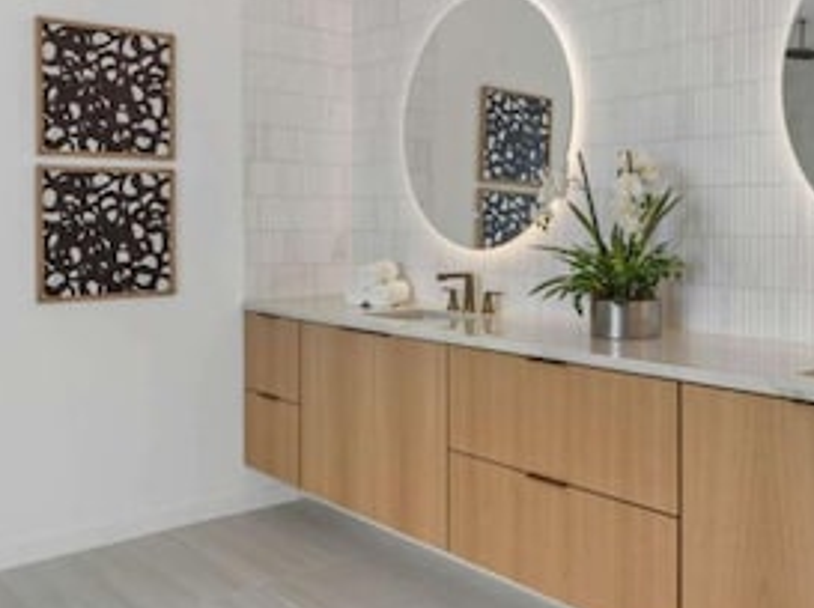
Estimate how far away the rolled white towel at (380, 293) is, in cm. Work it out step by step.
Edge pixels: (347, 299), (412, 293)
Real span ≈ 26.5 cm
Span in the image = √((412 − 347)² + (299 − 293)²) = 65 px
Focal length ≈ 920 px
Depth = focal length × real span ÷ span in the image = 920 × 26.5 ÷ 65 = 375.1 cm
